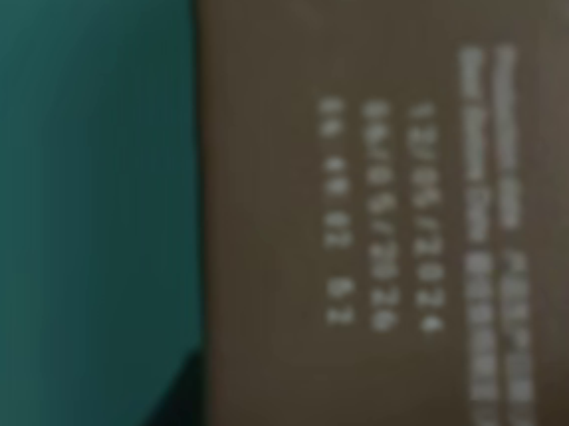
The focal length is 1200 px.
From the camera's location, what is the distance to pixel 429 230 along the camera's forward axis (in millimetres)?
91

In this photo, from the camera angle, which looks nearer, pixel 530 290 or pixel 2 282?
pixel 530 290

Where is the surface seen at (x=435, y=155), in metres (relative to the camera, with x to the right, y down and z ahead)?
(0.011, -0.004, 0.091)

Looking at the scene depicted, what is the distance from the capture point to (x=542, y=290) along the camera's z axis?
0.090 metres

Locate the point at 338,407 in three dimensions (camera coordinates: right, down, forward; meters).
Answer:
(0.004, 0.014, 0.092)

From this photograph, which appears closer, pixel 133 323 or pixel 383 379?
pixel 383 379

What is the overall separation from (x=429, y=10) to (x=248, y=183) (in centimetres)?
1.9

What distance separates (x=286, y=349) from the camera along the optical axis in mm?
92

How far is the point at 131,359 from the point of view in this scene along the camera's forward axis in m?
0.223

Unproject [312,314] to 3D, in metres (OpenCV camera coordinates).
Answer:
(0.002, 0.008, 0.092)

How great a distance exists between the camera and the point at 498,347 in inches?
3.58

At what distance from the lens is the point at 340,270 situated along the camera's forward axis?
9.2 centimetres

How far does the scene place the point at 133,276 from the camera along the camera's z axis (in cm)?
22.5

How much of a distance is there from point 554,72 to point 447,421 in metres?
0.027

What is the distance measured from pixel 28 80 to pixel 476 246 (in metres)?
0.159

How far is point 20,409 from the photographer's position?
0.226m

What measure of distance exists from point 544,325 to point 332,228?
0.057ft

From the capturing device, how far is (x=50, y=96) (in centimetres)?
23.3

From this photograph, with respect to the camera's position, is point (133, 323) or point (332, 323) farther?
point (133, 323)
